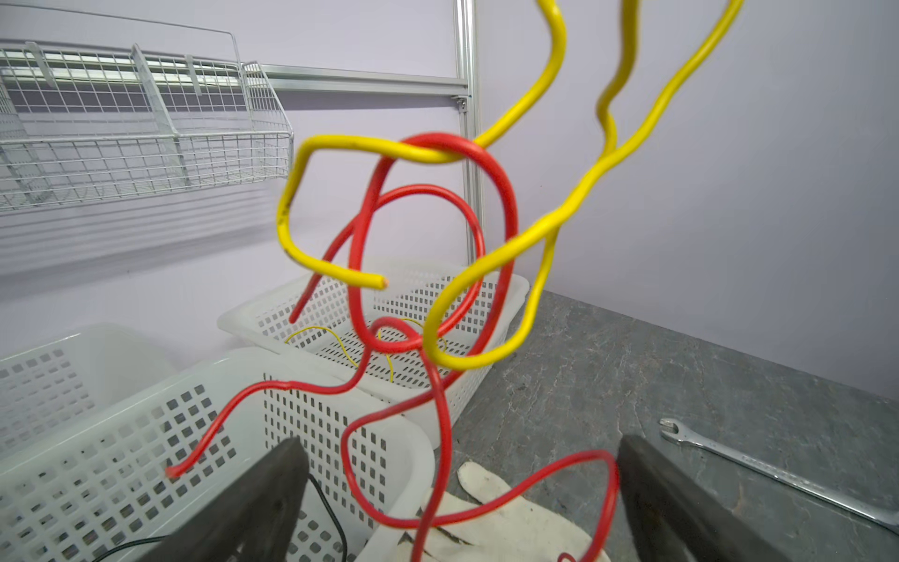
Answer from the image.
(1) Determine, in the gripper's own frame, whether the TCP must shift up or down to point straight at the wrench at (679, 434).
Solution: It's down.
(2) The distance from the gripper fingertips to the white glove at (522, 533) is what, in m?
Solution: About 0.214 meters from the white glove at (522, 533).
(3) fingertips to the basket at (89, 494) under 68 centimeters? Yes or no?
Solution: yes
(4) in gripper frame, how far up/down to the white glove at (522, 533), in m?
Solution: Shift 0.193 meters down.
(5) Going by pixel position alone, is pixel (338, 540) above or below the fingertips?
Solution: In the photo, pixel (338, 540) is below the fingertips.
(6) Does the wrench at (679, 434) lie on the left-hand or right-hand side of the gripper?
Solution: Going by the photo, right.
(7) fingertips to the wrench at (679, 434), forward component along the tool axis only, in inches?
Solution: Around 6.1 inches forward.
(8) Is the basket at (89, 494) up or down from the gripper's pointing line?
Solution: The gripper should go down.
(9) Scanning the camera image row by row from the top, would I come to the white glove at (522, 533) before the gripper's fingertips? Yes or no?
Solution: No.
